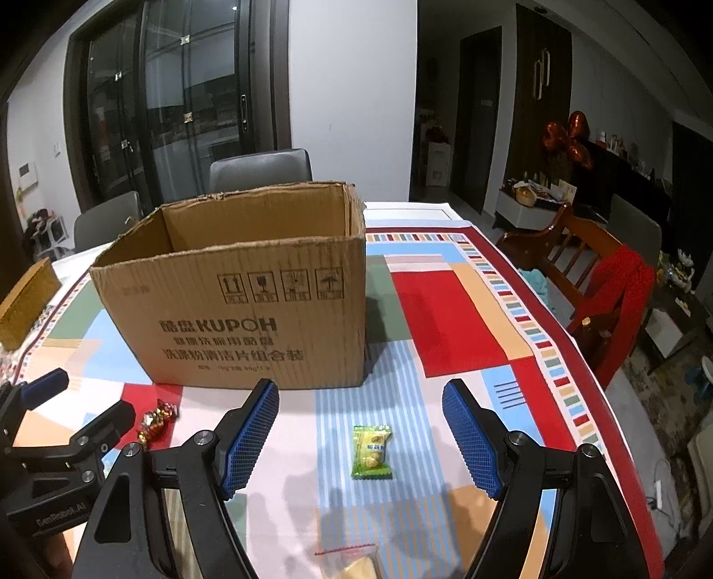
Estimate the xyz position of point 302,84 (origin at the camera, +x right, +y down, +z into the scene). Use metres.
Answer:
(-0.266, -1.011, 0.929)

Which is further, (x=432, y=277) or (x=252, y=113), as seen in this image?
(x=252, y=113)

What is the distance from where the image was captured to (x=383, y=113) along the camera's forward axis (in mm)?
1065

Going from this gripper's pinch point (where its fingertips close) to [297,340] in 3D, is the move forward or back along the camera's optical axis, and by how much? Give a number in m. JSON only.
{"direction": "forward", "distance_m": 0.070}

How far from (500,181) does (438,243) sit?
2233 mm

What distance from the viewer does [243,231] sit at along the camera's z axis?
284 millimetres

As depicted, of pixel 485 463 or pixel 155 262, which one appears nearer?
pixel 485 463

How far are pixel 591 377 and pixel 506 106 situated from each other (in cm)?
254.9

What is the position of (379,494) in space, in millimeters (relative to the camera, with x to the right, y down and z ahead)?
(15, 144, 176)

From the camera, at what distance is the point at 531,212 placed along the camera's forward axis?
179.9 centimetres

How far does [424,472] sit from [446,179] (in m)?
3.60

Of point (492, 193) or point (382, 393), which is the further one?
point (492, 193)

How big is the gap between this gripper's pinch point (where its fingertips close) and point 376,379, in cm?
13.4

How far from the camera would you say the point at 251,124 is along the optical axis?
1.09 metres

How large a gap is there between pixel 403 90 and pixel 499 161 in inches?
60.22

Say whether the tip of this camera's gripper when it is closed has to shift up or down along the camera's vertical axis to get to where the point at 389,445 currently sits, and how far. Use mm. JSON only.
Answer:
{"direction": "down", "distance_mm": 80}

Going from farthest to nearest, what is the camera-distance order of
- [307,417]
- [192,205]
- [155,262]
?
[192,205] → [307,417] → [155,262]

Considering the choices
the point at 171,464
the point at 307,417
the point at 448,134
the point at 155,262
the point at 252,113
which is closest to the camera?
the point at 171,464

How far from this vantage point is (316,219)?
11.27 inches

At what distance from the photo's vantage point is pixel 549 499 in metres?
0.15

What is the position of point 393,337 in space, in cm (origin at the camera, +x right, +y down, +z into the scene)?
(3.6, 3.4, 30.2)

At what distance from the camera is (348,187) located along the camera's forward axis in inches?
10.15

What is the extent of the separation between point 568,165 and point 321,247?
9.144 feet

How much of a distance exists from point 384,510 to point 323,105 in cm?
138.6

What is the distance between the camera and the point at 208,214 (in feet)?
0.87

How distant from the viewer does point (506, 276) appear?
0.40 meters

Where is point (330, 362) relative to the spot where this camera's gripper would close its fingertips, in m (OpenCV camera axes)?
(-0.025, 0.009, 0.090)
